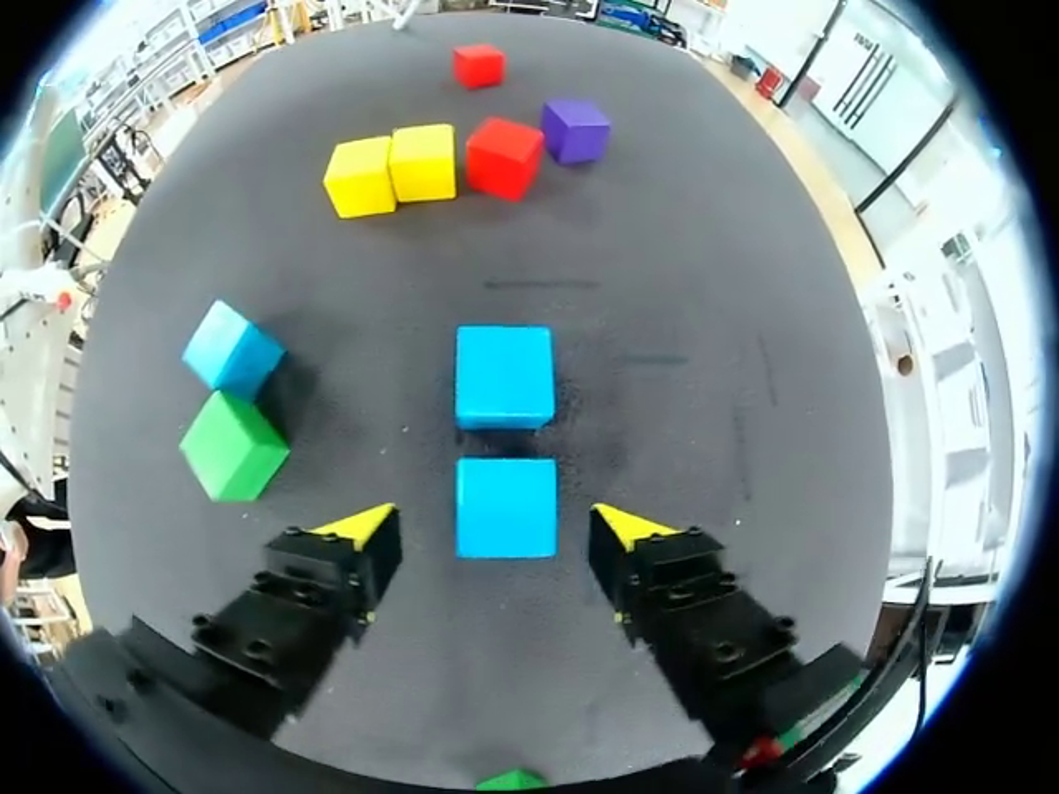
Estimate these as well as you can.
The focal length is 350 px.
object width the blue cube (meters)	0.030
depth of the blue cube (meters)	0.098
